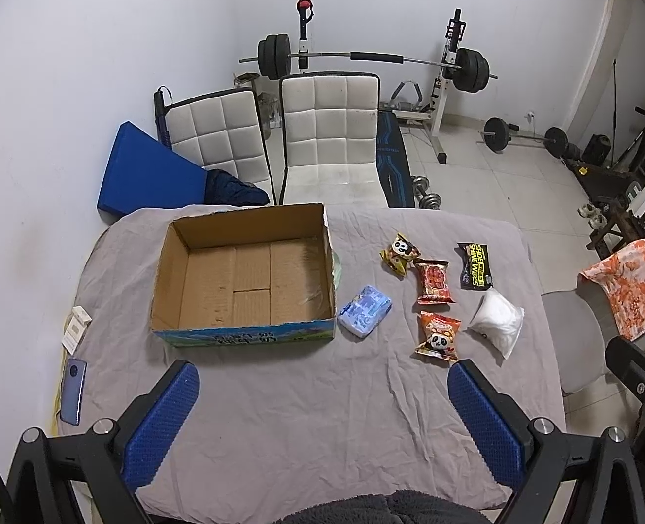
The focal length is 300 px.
| lens-to-flat black wipes sachet at 476,266 distance (mm) | 633 |
| the table at 301,411 → the orange panda pouch at 438,336 length (mm) | 286 |
| further back: the orange panda pouch at 438,336 or the yellow panda pouch at 400,254 | yellow panda pouch |
| the puffy white bag at 498,320 z-depth (mm) | 520 |
| the red snack pouch at 434,282 depth from viewpoint (mm) | 603 |
| the open cardboard box at 247,278 depth value (mm) | 636 |
